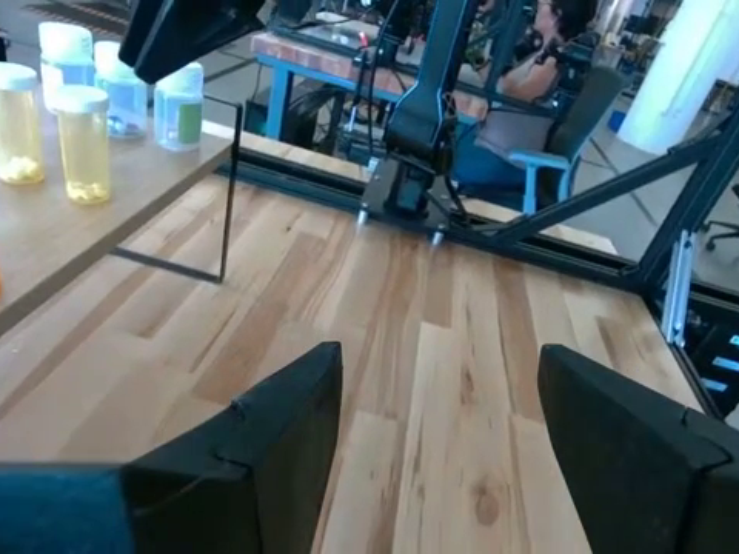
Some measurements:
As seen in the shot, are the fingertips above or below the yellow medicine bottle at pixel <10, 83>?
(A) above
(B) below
B

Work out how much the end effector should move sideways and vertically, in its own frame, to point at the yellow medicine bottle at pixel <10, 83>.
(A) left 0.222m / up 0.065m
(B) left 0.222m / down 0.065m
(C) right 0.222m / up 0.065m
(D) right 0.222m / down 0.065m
A

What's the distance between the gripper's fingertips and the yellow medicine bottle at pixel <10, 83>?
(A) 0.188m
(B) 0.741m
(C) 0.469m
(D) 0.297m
D

